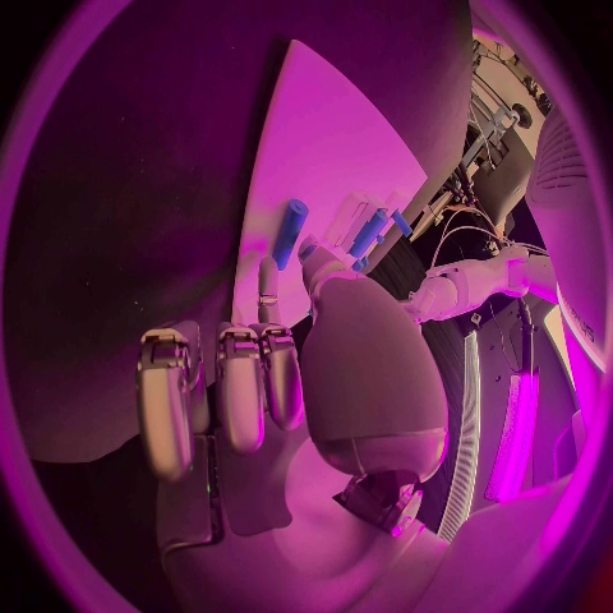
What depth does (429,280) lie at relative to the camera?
1.133 feet

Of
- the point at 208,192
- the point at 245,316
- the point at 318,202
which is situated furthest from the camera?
the point at 245,316

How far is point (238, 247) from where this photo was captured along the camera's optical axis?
11.5cm

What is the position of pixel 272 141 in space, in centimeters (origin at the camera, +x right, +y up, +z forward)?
(-1.4, 6.4, 6.9)

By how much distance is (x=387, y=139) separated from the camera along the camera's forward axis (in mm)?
118

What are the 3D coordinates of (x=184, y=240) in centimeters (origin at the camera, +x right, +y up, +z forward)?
(-6.6, 2.9, 8.2)

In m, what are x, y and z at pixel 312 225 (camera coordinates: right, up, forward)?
(0.010, 0.058, 0.150)

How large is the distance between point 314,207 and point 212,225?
0.082 m

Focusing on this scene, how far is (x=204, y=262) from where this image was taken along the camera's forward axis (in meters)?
0.104

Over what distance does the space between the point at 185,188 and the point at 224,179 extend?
0.78 inches

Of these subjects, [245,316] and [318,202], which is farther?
[245,316]

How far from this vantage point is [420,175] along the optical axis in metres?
0.236

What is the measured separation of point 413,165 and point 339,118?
192 mm

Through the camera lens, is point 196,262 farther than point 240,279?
No

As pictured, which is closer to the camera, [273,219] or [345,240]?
[273,219]

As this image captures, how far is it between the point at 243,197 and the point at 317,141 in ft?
0.168

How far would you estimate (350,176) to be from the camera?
0.130m

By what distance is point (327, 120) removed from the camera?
7.6 centimetres

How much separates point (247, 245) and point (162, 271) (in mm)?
57

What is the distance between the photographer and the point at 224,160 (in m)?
0.066

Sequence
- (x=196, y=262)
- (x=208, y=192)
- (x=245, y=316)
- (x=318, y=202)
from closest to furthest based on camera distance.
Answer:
(x=208, y=192) < (x=196, y=262) < (x=318, y=202) < (x=245, y=316)

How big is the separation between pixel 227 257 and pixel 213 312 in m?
0.055

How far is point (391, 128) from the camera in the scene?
109 mm
